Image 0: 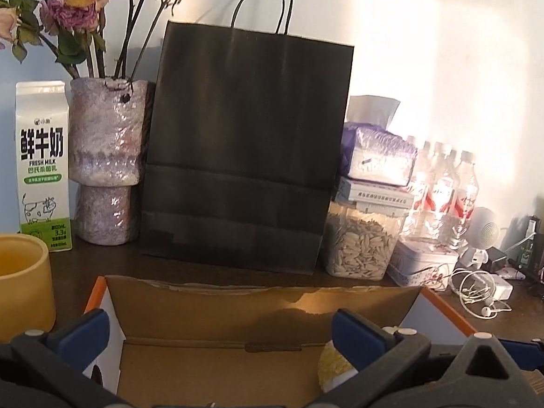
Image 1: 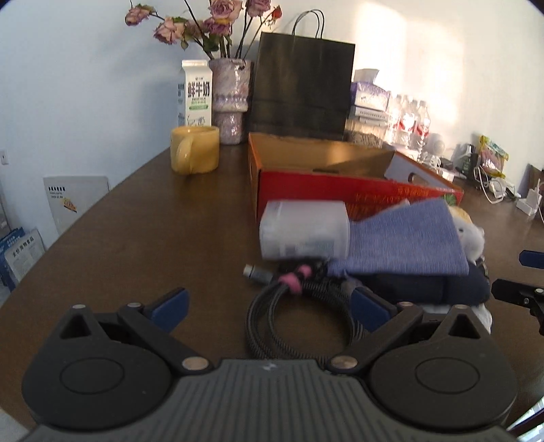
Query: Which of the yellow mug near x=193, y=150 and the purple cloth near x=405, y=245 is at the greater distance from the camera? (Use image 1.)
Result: The yellow mug
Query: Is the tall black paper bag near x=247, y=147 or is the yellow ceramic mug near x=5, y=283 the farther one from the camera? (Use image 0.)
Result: The tall black paper bag
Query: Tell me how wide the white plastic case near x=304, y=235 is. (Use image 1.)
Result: ~84 mm
